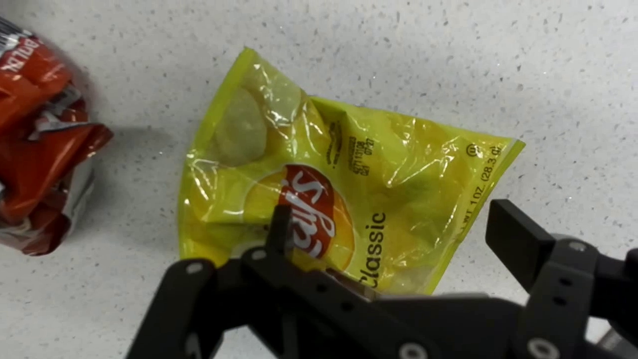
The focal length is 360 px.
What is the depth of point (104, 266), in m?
0.240
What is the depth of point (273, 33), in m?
0.180
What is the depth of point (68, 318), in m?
0.259
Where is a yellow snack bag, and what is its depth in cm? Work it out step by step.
Location: (384, 176)
Endpoints: (192, 145), (463, 237)
Span in the image = √((463 - 192)² + (237 - 145)²) = 286 px
Actual span ≈ 14.7 cm
Distance from the camera = focal length × actual span / span in the image = 360 × 14.7 / 286 = 18.5 cm
